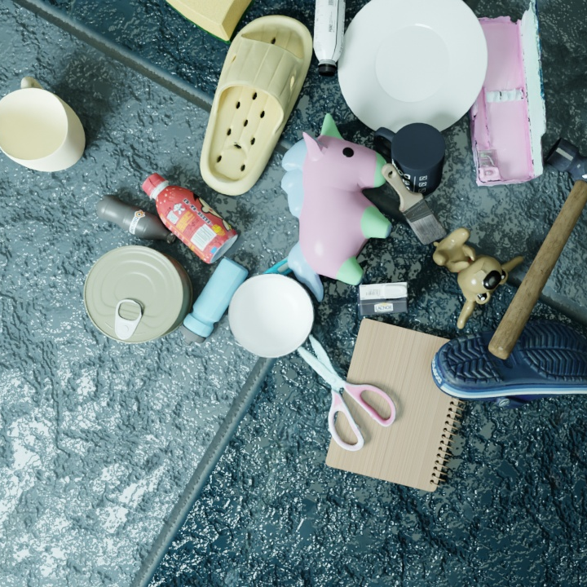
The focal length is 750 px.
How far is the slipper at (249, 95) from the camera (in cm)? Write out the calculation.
Edge pixels: (285, 15), (219, 192)
Physical size across the line of sight ~ 25.5 cm
Size in the image = sqrt((285 - 219)**2 + (192 - 15)**2) = 189 px
Distance from the camera = focal length * physical size / size in the image = 750 * 25.5 / 189 = 101.2 cm
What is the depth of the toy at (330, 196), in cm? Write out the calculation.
Edge pixels: (328, 115), (343, 282)
Physical size across the line of sight ~ 22.4 cm
Size in the image = sqrt((343 - 328)**2 + (282 - 115)**2) = 168 px
Distance from the camera = focal length * physical size / size in the image = 750 * 22.4 / 168 = 100.0 cm
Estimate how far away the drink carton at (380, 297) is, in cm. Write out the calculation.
Edge pixels: (358, 301), (407, 298)
Physical size across the line of sight ~ 6.5 cm
Size in the image = sqrt((407 - 358)**2 + (301 - 298)**2) = 49 px
Distance from the camera = focal length * physical size / size in the image = 750 * 6.5 / 49 = 99.5 cm
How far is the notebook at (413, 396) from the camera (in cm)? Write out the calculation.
Edge pixels: (420, 331), (383, 480)
Physical size across the line of sight ~ 21.4 cm
Size in the image = sqrt((420 - 383)**2 + (480 - 331)**2) = 154 px
Distance from the camera = focal length * physical size / size in the image = 750 * 21.4 / 154 = 104.2 cm
